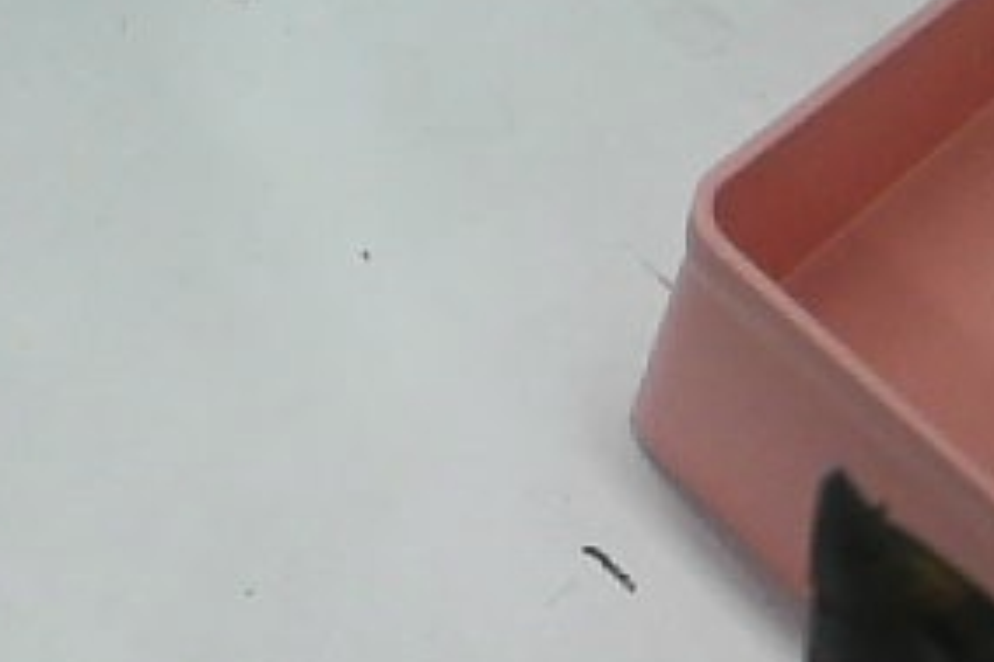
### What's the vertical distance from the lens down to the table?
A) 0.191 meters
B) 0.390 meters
B

